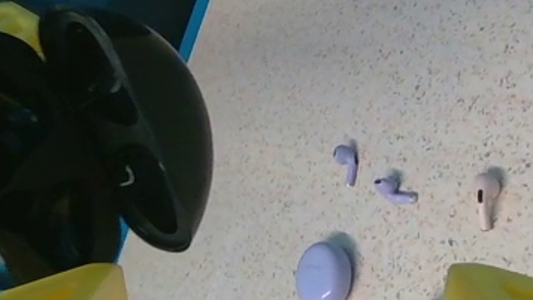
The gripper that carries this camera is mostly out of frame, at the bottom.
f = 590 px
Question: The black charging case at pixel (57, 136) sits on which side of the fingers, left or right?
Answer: Left

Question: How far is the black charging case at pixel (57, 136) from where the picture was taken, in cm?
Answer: 9.8cm

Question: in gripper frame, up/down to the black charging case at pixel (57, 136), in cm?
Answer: 1.9cm up

